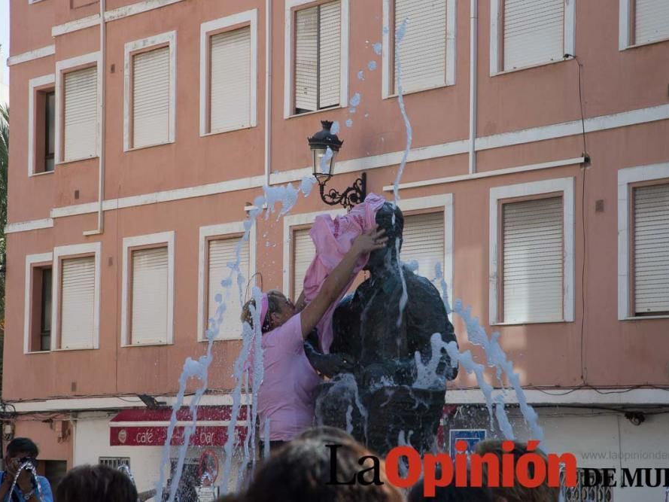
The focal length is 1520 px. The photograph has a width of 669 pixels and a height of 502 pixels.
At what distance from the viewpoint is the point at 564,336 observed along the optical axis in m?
18.6

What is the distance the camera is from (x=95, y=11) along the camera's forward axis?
26731 millimetres

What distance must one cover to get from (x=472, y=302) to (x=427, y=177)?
192 centimetres

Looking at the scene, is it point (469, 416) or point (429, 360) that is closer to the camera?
point (429, 360)

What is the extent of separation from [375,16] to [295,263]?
12.5 ft

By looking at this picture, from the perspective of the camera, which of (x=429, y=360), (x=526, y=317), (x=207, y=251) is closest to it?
(x=429, y=360)

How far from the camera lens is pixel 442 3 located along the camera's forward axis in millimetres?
20596

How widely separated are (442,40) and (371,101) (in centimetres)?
152

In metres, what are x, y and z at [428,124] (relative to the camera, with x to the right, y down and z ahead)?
(1.28, -1.72, 20.69)

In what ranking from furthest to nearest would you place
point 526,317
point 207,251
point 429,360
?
point 207,251 > point 526,317 > point 429,360

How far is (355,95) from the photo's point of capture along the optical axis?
21.7 metres

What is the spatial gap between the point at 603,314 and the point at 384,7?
5.73 meters

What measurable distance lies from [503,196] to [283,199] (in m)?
2.86

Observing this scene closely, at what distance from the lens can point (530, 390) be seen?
61.9 feet

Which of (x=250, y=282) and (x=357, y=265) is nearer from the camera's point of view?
(x=357, y=265)

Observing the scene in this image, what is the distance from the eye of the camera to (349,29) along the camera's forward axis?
21765 mm

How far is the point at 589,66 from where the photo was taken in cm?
1864

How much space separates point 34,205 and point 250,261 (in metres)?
6.47

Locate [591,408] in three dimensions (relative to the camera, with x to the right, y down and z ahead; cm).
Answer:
(310, 190, 1836)

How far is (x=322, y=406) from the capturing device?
313 inches

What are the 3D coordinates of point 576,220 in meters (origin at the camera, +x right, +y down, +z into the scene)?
(2.96, -0.37, 18.63)

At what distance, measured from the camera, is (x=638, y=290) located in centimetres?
1800

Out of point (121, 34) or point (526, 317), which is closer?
point (526, 317)
